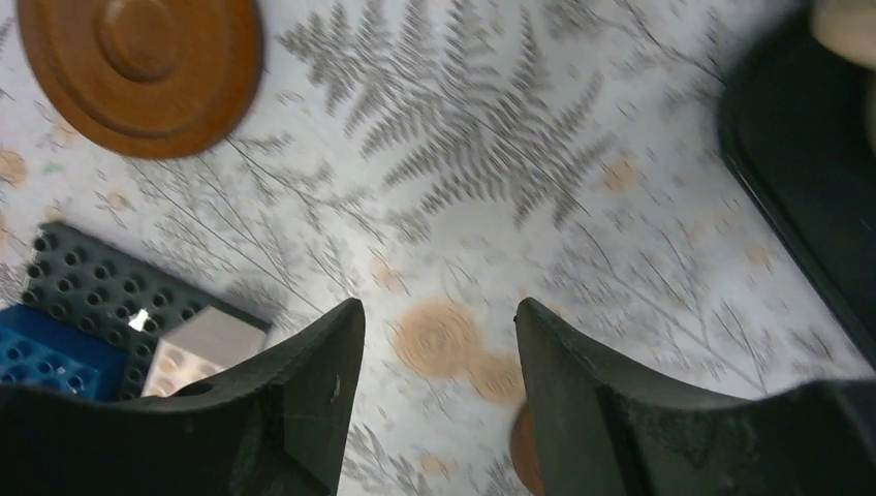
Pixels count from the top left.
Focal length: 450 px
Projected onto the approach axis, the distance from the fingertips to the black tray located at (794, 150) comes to 3 in.
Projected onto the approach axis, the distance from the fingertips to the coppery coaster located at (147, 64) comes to 5 in.
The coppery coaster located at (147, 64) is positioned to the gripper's left.
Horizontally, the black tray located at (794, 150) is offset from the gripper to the right.
